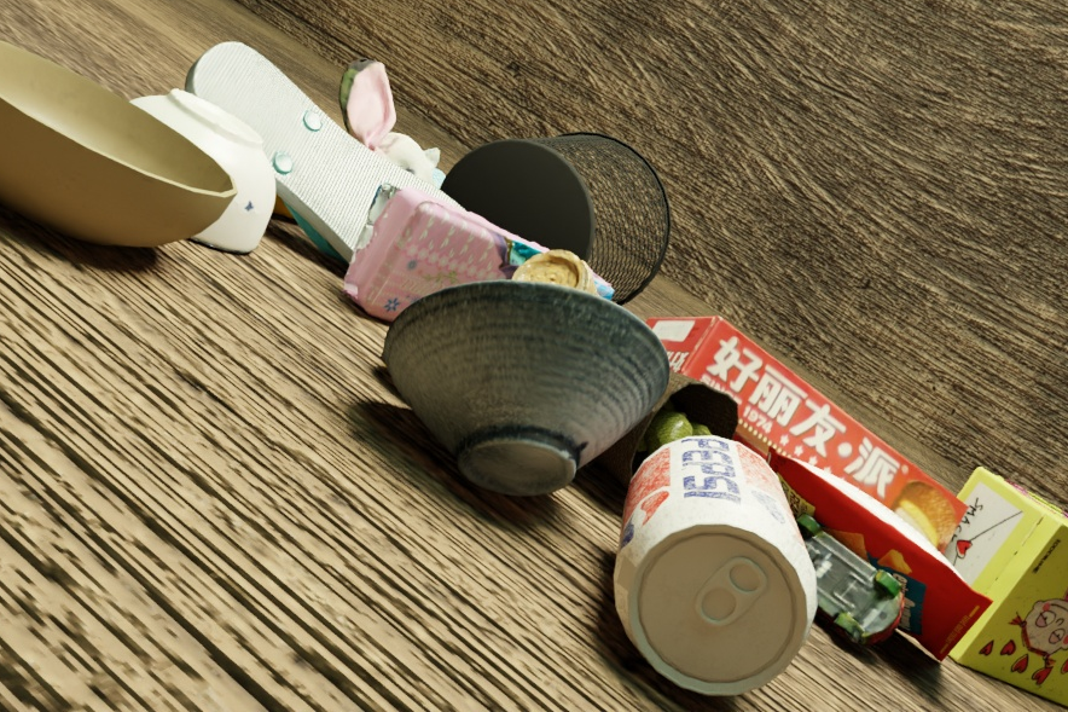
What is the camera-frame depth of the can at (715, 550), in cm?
47.8
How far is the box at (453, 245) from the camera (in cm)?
76.7
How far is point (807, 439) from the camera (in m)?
0.75
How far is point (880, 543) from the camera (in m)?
0.67
